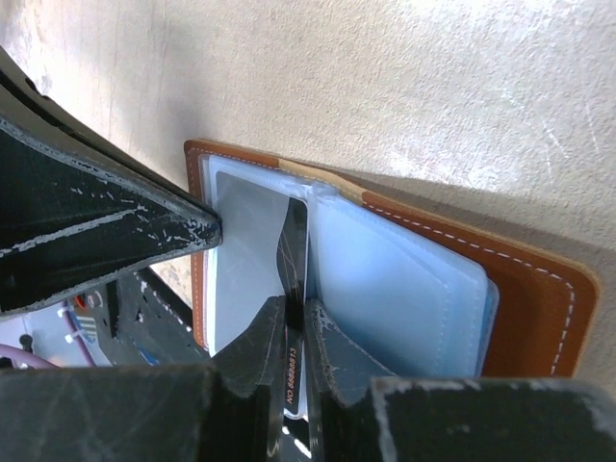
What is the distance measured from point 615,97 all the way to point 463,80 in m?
0.03

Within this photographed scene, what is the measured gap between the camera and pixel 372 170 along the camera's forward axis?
0.12 metres

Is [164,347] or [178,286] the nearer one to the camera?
[178,286]

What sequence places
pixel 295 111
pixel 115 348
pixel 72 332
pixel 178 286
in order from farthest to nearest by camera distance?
pixel 72 332
pixel 115 348
pixel 178 286
pixel 295 111

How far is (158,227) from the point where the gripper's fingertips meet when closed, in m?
0.06

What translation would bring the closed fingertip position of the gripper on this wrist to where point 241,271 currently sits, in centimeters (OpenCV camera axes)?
(-2.3, -1.2, 2.0)

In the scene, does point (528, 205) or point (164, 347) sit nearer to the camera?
point (528, 205)

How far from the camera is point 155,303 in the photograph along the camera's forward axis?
260 mm

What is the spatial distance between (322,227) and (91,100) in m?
0.20

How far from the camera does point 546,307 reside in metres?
0.09

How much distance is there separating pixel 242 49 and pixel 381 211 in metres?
0.08

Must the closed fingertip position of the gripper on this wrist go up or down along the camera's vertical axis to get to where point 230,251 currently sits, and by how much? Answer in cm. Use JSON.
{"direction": "up", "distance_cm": 2.0}

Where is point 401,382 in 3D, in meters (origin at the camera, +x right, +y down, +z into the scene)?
(0.007, 0.012, 0.033)

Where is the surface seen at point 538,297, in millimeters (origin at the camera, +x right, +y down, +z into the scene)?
(50, 15, 91)

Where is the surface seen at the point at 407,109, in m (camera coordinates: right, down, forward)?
(0.025, -0.031, 0.107)

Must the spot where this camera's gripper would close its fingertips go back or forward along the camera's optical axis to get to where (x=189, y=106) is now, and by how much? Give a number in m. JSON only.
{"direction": "forward", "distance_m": 0.029}

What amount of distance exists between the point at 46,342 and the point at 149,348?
0.37 m

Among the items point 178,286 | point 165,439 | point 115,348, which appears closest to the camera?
point 165,439

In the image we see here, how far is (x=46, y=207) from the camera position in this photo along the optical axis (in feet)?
0.43

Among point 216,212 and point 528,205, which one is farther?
point 216,212

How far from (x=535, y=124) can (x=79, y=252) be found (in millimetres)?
142

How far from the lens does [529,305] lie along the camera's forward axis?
3.65 inches

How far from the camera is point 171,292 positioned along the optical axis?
0.25 m

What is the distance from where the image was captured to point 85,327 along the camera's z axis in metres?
0.38

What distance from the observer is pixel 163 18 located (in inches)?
6.80

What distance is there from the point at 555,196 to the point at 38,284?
0.15 metres

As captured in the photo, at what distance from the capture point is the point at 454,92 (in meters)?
0.10
